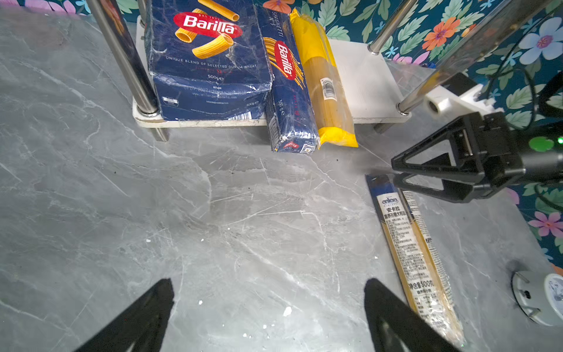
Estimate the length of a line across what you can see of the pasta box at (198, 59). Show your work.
True size ≈ 14.1 cm
Edge pixels: (147, 60), (267, 58)
Size in the image = √((267 − 147)² + (60 − 58)²) = 120 px
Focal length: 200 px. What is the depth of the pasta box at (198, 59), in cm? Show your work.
Distance from the camera = focal length × true size / size in the image = 200 × 14.1 / 120 = 23.5 cm
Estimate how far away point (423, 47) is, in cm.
59.7
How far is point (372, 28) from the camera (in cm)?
52.4
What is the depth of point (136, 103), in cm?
25.1
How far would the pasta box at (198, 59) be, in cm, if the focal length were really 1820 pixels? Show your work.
Distance from the camera = focal length × true size / size in the image = 1820 × 14.1 / 120 = 213.8 cm
